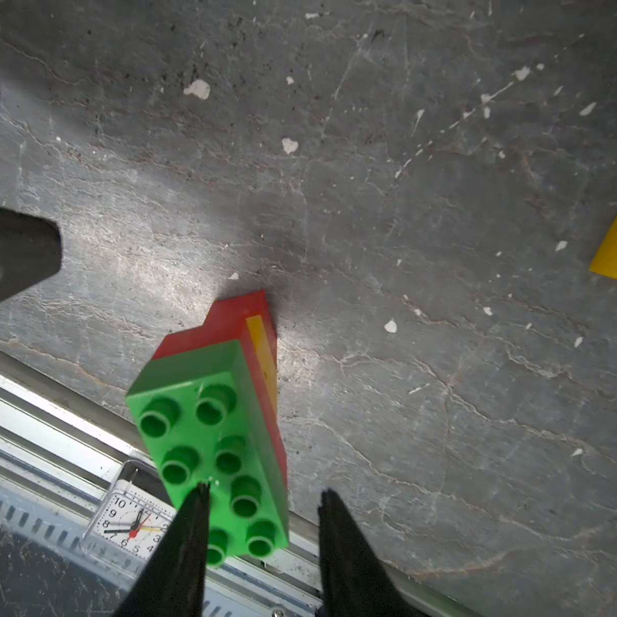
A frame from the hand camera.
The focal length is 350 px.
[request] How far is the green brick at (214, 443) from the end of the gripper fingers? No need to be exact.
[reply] Measured at the fingertips, my distance to the green brick at (214, 443) is 2cm.
